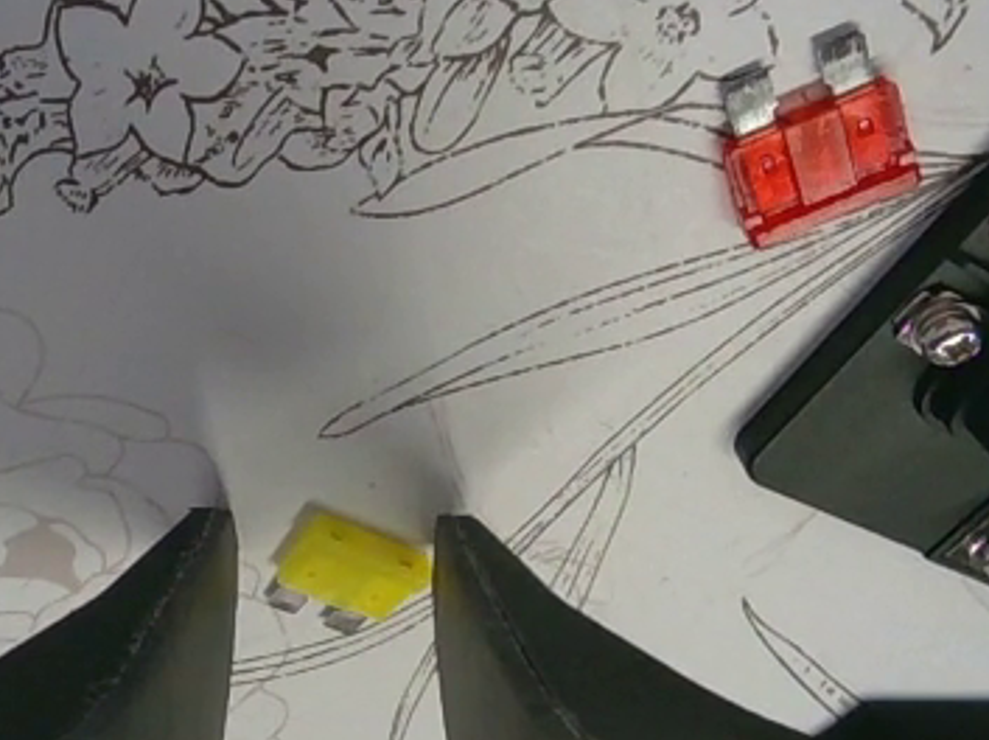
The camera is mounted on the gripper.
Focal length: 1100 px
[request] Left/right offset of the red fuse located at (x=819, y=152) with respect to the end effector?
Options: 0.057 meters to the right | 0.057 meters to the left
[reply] 0.057 meters to the right
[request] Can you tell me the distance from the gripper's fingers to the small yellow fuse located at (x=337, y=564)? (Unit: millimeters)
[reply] 10 millimeters
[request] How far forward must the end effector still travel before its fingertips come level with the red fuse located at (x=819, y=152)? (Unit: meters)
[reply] 0.013 meters
